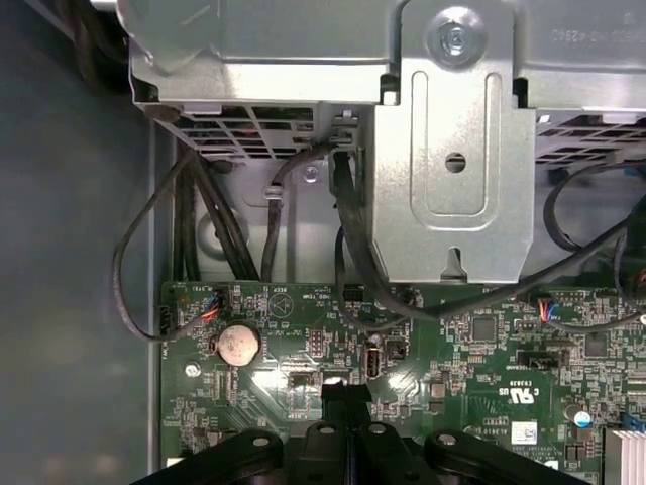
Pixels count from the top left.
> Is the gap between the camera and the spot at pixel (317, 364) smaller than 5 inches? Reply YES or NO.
NO
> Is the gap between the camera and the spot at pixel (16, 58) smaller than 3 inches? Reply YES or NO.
NO
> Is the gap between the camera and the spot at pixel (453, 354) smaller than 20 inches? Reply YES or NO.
YES
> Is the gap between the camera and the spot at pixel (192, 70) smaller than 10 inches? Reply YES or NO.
YES
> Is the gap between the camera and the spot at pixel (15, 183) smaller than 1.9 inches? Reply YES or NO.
NO
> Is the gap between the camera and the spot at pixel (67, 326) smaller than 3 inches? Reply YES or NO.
NO
